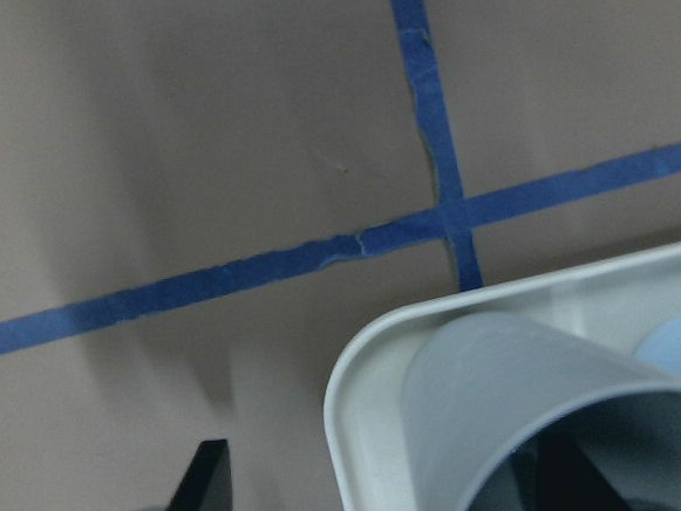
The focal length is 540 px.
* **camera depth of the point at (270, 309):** 174 mm
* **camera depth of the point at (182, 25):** 157 mm
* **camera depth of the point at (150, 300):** 170 mm
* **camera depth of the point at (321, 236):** 172 mm
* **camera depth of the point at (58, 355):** 169 mm
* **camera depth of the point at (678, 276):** 181 mm
